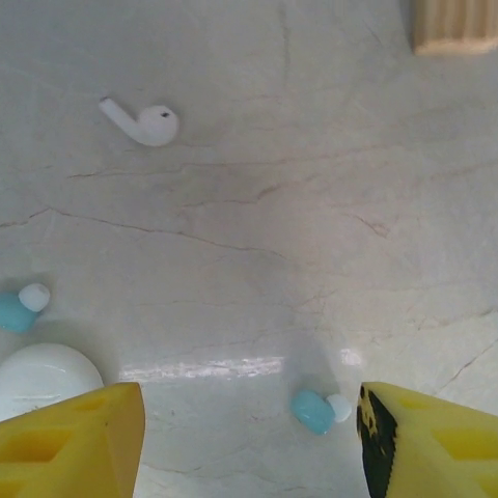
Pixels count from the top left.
[request] What advance is still needed to bring the fingertips level with the white bud in m?
[reply] Around 0.102 m forward.
[request] The wooden block, relative to the gripper: left side or right side?
[reply] For the wooden block, it's right.
[request] Determine if the end effector, advanced 0.2 m along its pointing direction, would still be short of the wooden block.
[reply] no
[request] Should the end effector go left or right so it's aligned with the white bud?
[reply] Should be left.
